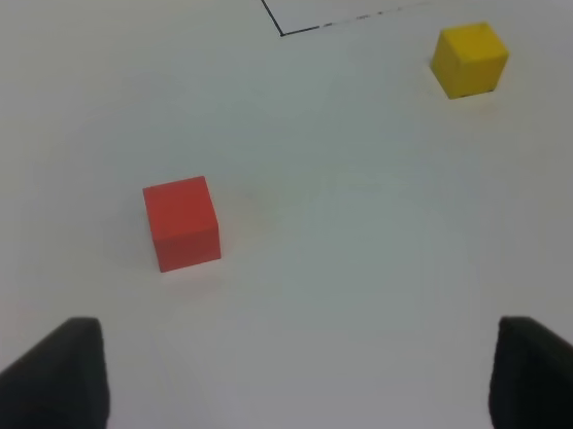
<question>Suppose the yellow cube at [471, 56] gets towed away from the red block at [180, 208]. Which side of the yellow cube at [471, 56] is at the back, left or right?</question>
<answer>left</answer>
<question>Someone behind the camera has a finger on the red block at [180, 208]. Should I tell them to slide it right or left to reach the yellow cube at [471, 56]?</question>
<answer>right</answer>
